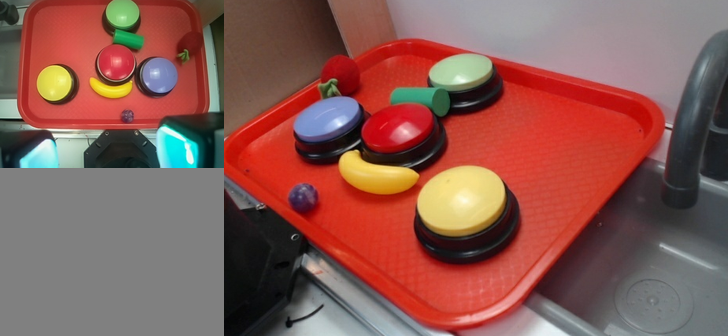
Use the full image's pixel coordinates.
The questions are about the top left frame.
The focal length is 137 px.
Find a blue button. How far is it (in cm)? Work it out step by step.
Location: (157, 74)
Endpoints: (139, 76), (177, 76)
Size in pixels = 177 - 139 = 38 px
Real size ≈ 7.4 cm
Depth = focal length · real size / size in pixels = 137 · 7.4 / 38 = 26.7 cm
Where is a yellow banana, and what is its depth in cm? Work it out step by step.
Location: (109, 89)
Endpoints: (91, 87), (131, 90)
Size in pixels = √((131 - 91)² + (90 - 87)²) = 40 px
Real size ≈ 8.1 cm
Depth = focal length · real size / size in pixels = 137 · 8.1 / 40 = 27.7 cm
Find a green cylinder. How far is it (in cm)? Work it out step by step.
Location: (128, 39)
Endpoints: (113, 36), (143, 43)
Size in pixels = √((143 - 113)² + (43 - 36)²) = 31 px
Real size ≈ 6.2 cm
Depth = focal length · real size / size in pixels = 137 · 6.2 / 31 = 27.4 cm
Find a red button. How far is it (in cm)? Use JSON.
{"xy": [116, 63], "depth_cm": 25.9}
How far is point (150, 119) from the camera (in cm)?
28.6
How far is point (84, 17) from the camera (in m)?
0.302
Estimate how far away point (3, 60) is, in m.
0.293
